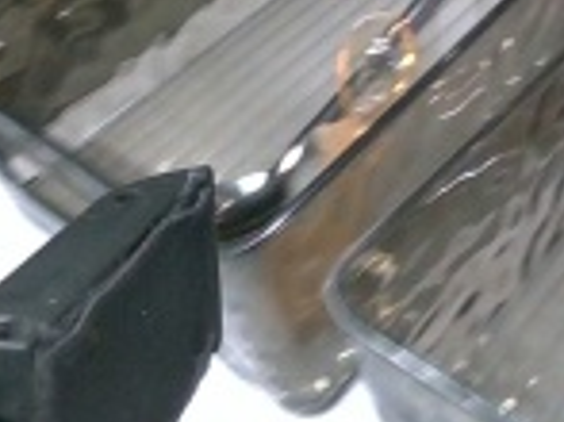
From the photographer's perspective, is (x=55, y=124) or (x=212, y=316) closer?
(x=212, y=316)

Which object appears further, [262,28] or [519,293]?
[262,28]

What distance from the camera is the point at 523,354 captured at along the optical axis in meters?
0.23

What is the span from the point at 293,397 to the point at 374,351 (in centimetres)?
7.4

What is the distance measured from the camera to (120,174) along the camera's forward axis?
1.037ft

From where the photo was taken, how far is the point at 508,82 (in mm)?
229

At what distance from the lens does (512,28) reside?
0.22 metres

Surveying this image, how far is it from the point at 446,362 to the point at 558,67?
0.275ft

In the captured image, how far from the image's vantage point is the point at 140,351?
0.264ft

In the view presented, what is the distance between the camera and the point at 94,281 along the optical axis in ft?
0.24

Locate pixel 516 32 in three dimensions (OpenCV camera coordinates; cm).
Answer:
(6.4, -4.9, 21.9)

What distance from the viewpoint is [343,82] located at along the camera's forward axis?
12.40 inches

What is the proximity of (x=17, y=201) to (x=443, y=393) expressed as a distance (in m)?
0.18

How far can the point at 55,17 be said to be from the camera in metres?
0.32

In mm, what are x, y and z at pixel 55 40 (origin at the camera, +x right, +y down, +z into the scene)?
(-80, -62, 321)

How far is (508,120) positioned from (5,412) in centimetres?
14.3

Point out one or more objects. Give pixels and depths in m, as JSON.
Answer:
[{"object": "spoon", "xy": [320, 128], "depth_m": 0.302}]
